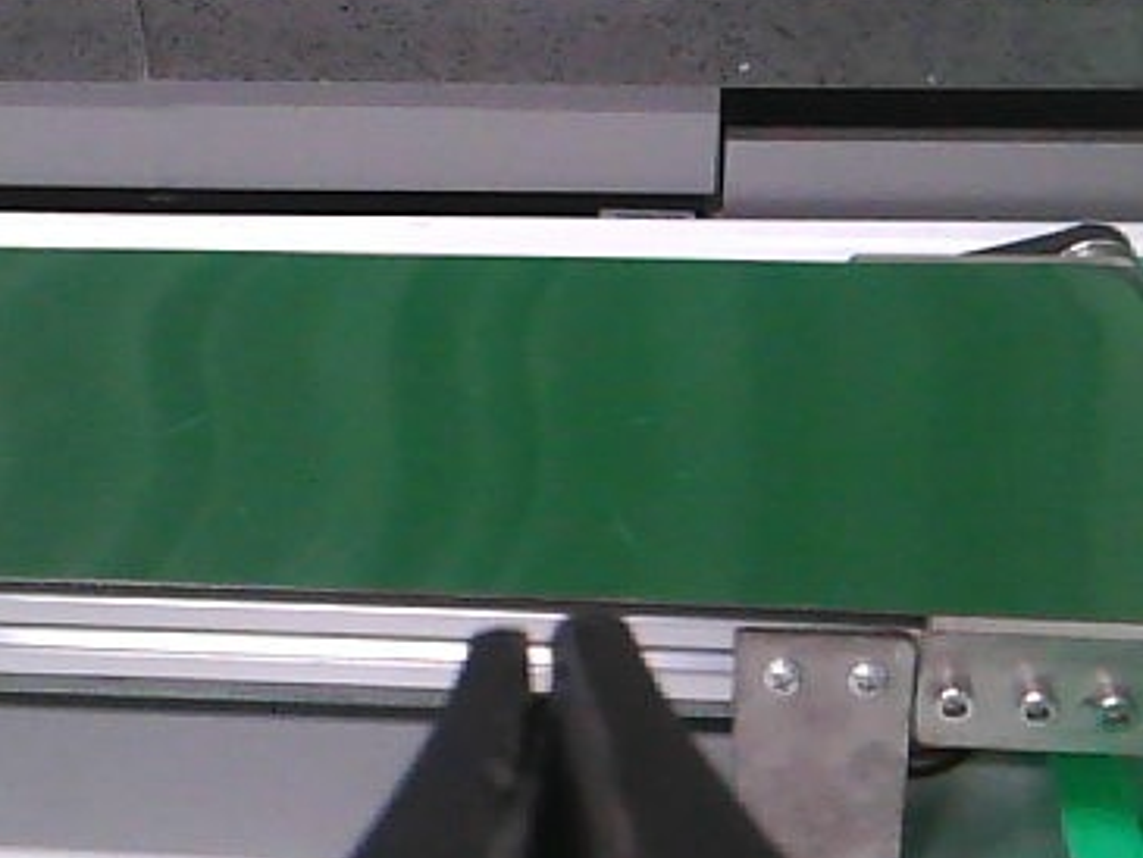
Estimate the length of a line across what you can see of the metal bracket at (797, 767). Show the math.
Real size ≈ 3.1 cm
Endpoints: (737, 767), (906, 767)
Size in the image = 906 - 737 = 169 px
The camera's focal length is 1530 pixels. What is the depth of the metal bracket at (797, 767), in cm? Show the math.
Depth = focal length · real size / size in the image = 1530 · 3.1 / 169 = 28.1 cm
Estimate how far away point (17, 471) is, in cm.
33.3
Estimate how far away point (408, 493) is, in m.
0.320
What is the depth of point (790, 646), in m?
0.278
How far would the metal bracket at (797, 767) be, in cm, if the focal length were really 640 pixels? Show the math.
Depth = focal length · real size / size in the image = 640 · 3.1 / 169 = 11.7 cm
